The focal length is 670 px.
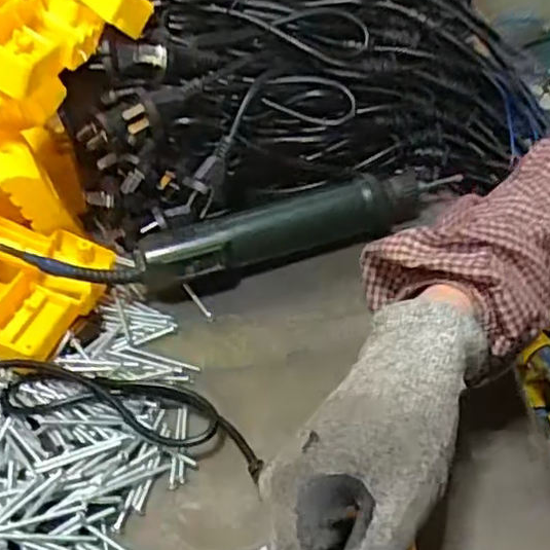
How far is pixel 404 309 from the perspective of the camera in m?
0.299

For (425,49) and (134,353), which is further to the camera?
(425,49)

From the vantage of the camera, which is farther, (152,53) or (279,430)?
(152,53)

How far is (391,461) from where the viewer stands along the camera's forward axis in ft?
0.825

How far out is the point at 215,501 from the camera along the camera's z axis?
0.375 m

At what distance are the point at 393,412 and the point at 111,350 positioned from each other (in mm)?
258

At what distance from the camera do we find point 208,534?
361mm

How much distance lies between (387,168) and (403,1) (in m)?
0.128

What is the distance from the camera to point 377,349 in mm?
297

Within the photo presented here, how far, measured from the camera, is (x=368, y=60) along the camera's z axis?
0.551 meters

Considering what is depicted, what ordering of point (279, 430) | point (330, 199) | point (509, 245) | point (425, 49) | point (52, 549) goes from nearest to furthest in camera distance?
point (509, 245) → point (52, 549) → point (279, 430) → point (330, 199) → point (425, 49)

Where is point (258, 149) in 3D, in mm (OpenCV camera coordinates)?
(-13, -92, 540)

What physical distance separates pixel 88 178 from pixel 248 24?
178mm

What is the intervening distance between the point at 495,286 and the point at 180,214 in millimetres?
293

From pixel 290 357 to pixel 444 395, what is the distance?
19.0 cm

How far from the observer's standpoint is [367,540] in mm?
247

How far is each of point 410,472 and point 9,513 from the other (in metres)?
0.235

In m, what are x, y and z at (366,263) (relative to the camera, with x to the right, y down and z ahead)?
(0.048, -0.004, 0.359)

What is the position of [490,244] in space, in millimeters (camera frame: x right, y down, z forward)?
(98, -12, 314)

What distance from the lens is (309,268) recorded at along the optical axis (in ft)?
1.691

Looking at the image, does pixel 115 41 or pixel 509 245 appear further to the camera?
pixel 115 41

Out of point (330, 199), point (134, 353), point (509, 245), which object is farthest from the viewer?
point (330, 199)

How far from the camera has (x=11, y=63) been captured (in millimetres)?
439
